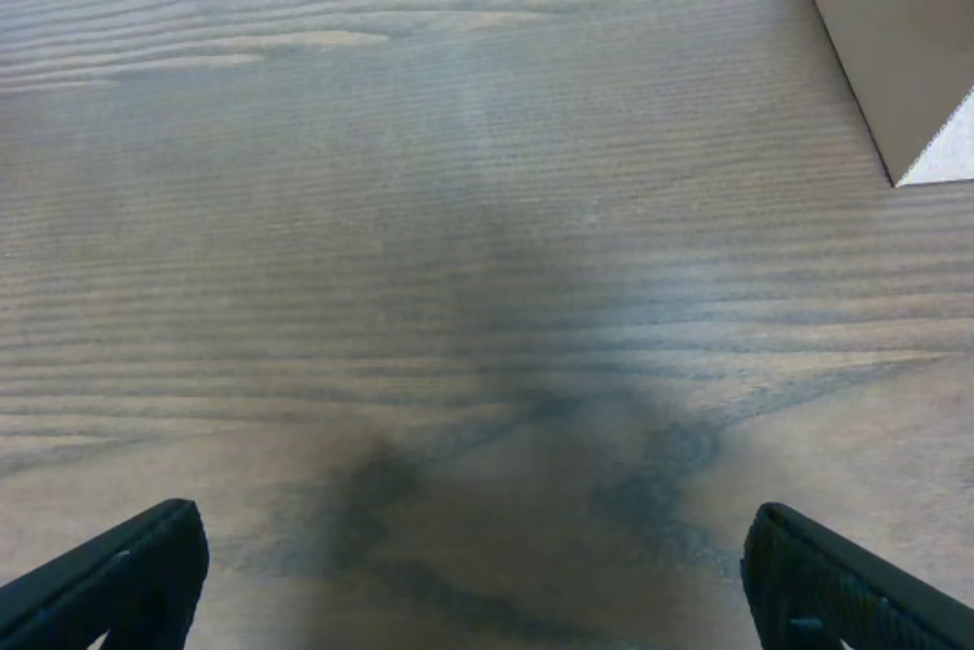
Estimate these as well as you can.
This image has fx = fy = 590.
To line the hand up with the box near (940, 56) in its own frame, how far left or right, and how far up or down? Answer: Shift 14.3 centimeters right and 6.8 centimeters up.
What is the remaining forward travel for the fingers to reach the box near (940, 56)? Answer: 12.3 centimeters ahead.
